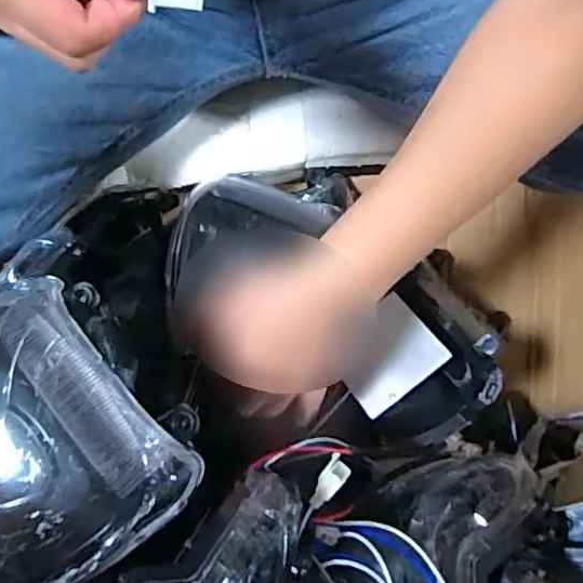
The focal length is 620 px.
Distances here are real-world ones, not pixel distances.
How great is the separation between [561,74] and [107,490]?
0.829 ft

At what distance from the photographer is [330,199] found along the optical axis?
493 millimetres

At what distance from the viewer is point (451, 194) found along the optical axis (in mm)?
287

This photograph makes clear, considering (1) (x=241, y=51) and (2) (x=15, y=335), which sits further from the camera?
(1) (x=241, y=51)

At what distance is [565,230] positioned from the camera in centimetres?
50.0

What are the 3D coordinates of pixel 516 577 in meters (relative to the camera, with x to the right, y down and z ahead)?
(0.107, 0.137, 0.336)

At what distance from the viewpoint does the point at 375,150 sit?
19.32 inches

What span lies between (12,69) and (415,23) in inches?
10.19

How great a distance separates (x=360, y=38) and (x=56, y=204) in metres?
0.233

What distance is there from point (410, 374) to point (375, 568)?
14.0 centimetres

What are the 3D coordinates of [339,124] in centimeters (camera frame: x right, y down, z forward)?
(3.6, -13.7, 49.8)

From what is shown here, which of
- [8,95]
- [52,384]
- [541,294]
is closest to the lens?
[52,384]

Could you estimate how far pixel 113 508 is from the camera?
0.897 feet

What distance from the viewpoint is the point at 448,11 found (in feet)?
1.265

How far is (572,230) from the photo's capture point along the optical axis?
49.5 centimetres

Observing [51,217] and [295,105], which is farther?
[295,105]

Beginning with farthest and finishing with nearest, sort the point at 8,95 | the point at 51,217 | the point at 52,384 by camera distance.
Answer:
the point at 51,217
the point at 8,95
the point at 52,384

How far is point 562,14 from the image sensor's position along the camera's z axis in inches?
9.79

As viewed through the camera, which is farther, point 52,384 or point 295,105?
point 295,105

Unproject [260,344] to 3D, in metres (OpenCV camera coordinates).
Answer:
(-0.022, 0.031, 0.395)

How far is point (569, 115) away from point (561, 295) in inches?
11.78

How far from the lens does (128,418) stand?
0.275 m

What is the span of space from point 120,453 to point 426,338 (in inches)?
9.86
